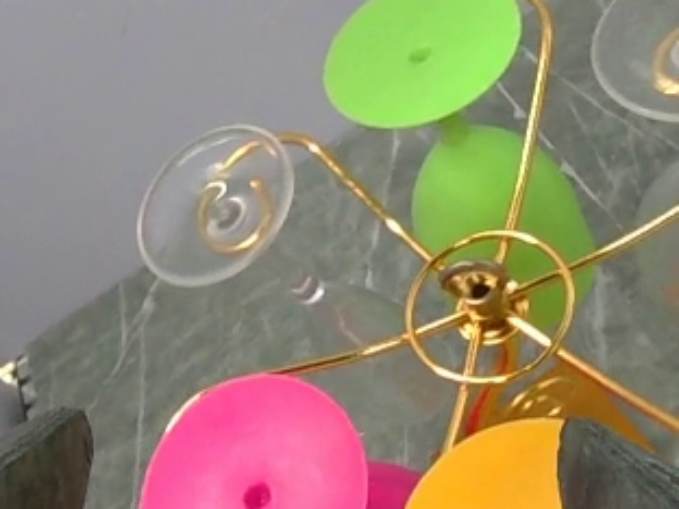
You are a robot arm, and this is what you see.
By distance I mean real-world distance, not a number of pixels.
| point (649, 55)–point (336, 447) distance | 160 millimeters |
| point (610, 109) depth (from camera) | 689 millimeters |
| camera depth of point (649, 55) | 280 millimeters |
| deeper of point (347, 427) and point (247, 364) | Point (247, 364) |
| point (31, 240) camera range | 731 millimeters |
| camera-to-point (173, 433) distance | 269 millimeters |
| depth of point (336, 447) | 249 millimeters |
